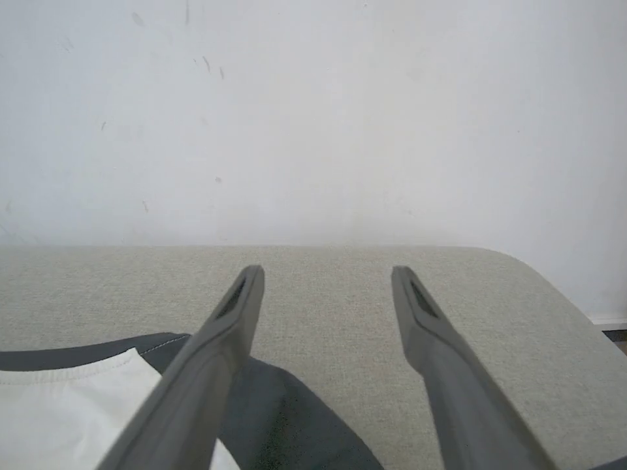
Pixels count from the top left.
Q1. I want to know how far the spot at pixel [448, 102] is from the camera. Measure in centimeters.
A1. 41.7

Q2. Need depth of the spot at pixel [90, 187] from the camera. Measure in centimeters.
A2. 49.5

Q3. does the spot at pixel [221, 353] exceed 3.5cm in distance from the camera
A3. Yes

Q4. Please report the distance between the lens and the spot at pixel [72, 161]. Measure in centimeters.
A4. 47.5

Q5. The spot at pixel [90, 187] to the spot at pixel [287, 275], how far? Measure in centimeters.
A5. 35.7

